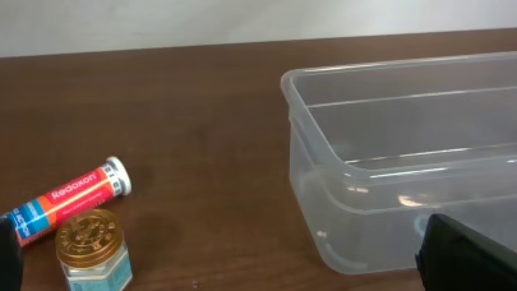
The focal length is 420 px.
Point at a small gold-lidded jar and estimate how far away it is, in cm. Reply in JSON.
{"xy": [91, 249], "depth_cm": 25.6}
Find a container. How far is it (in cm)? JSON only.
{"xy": [483, 138], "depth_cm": 38.7}
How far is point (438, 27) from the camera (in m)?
0.66
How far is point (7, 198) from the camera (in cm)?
35.2
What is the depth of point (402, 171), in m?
0.22
